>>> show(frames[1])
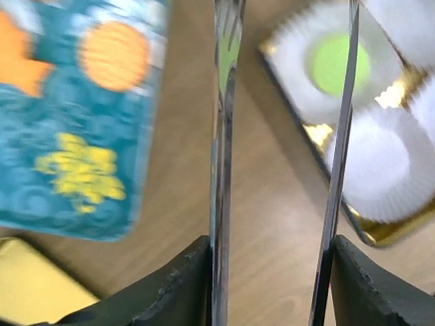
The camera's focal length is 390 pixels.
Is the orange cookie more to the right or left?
Left.
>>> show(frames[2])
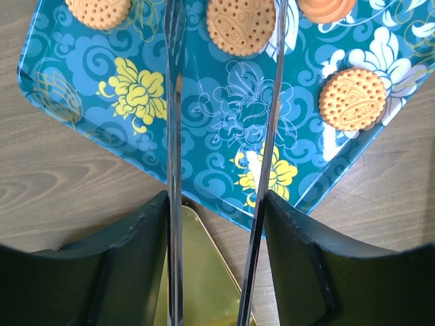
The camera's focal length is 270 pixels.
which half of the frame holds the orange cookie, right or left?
Right.
